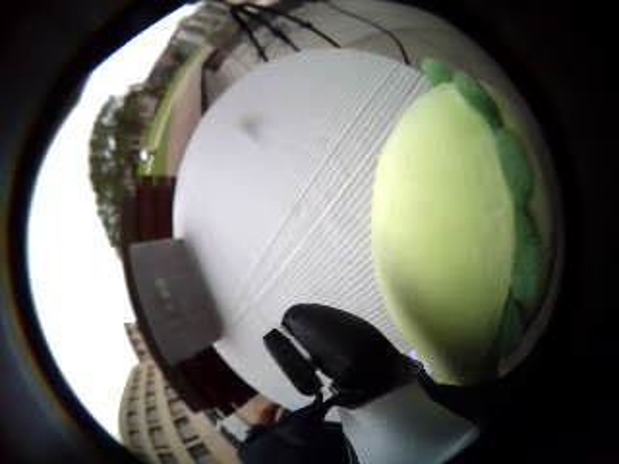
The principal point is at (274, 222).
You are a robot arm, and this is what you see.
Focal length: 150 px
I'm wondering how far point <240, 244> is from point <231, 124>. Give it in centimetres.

18.5 centimetres.

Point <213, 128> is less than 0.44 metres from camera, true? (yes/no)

Yes.

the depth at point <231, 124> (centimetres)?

20.4 centimetres.

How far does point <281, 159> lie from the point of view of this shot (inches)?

5.6 inches.

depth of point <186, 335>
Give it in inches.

11.1 inches.

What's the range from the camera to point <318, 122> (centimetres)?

11.1 centimetres.

